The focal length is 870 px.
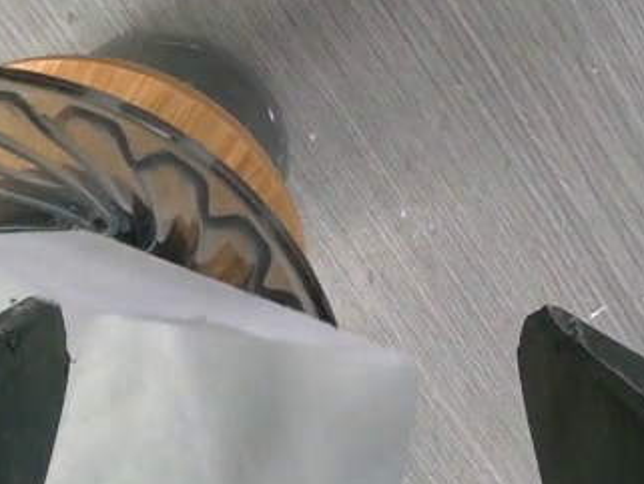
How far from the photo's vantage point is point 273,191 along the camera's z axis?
17.9cm

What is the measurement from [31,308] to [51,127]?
2.5 cm

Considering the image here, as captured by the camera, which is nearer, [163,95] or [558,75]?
[163,95]

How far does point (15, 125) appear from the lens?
0.121 m

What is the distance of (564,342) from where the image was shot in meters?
0.125

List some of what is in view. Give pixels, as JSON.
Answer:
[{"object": "white filter", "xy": [171, 464]}, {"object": "wooden collar", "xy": [247, 151]}, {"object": "glass dripper", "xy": [1, 151]}]

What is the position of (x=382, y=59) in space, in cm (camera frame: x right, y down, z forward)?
(2.2, -6.6, 31.2)

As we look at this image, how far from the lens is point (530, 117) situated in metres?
0.320

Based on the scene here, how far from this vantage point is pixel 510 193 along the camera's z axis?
329 mm

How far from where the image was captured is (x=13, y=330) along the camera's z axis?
118 mm

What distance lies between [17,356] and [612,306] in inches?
10.78

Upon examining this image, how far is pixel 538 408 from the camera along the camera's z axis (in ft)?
0.453

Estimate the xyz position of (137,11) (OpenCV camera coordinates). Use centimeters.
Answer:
(-6.5, -8.2, 30.4)

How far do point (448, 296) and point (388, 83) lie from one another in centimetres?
8.6

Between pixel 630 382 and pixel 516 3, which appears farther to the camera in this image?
pixel 516 3

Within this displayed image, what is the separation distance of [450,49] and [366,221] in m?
0.071

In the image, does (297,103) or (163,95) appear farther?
(297,103)

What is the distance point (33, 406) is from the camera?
126mm
